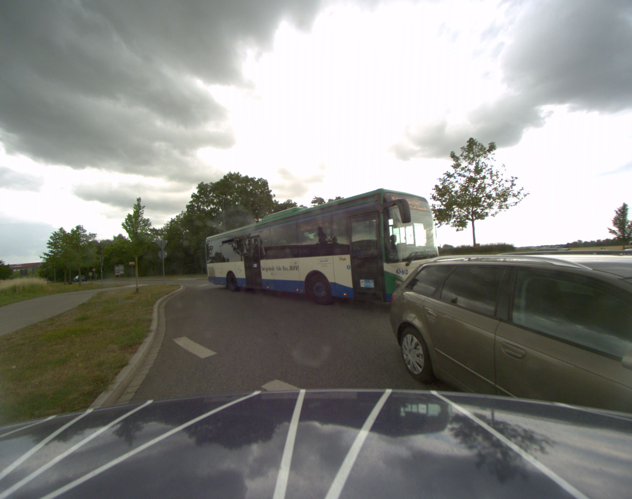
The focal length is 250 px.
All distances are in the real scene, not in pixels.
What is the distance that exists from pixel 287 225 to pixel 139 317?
17.2 feet

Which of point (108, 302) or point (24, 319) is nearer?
point (24, 319)

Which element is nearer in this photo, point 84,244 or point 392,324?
point 392,324

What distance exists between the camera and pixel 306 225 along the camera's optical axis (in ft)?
24.9

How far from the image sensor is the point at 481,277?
2.44 metres

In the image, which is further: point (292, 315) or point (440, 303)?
point (292, 315)

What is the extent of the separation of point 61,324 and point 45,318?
2013 millimetres

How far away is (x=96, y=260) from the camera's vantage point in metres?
25.4

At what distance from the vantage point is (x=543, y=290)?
6.02 feet

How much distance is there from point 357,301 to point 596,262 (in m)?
12.6

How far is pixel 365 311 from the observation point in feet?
23.5

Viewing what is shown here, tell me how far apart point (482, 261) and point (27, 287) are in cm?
2943

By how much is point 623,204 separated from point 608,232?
2.83 metres

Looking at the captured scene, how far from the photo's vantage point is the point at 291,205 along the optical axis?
47087 millimetres

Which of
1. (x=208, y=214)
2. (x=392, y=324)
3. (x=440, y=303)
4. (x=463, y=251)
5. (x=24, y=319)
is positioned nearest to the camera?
(x=440, y=303)

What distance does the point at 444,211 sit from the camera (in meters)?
17.9

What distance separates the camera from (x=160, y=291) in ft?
48.0

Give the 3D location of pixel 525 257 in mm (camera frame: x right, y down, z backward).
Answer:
(10583, 432, -13526)

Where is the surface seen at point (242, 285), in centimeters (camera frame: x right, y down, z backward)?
(-330, 160, -1112)

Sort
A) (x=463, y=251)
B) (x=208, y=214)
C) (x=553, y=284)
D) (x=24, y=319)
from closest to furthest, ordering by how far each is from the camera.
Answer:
1. (x=553, y=284)
2. (x=24, y=319)
3. (x=463, y=251)
4. (x=208, y=214)

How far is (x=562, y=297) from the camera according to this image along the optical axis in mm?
1694

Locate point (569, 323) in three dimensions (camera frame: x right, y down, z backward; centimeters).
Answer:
(261, 77, -274)

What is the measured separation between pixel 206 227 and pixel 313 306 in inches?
1260
